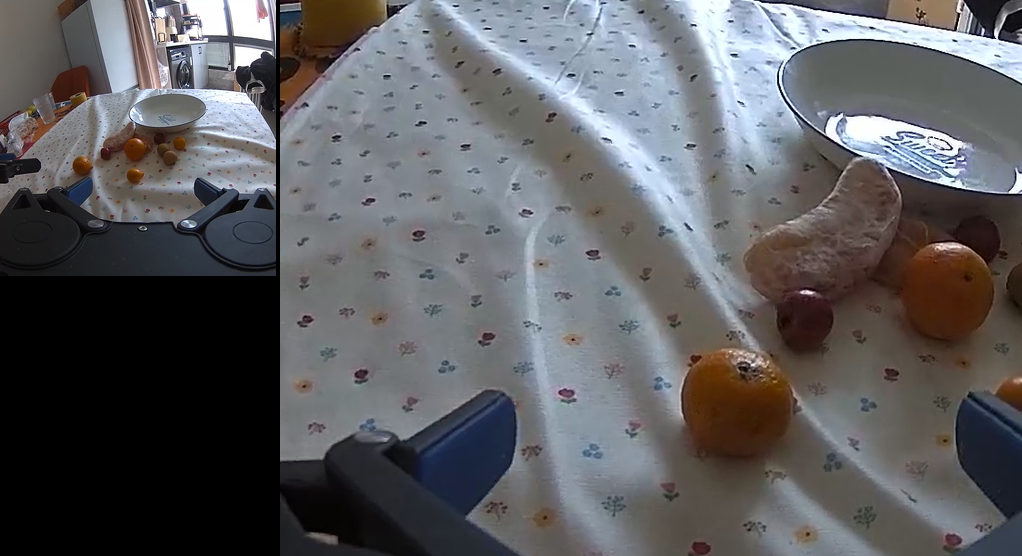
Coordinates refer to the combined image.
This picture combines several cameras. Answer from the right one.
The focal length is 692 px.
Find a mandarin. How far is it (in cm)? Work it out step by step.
Location: (738, 401)
Endpoints: (680, 403), (795, 403)
Size in the image = 795 - 680 = 115 px
True size: about 4.0 cm
Distance = focal length * true size / size in the image = 692 * 4.0 / 115 = 24.1 cm
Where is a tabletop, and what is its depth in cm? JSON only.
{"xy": [423, 208], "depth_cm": 33.5}
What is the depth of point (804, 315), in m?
0.288
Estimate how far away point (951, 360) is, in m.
0.300
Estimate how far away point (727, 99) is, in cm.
46.7
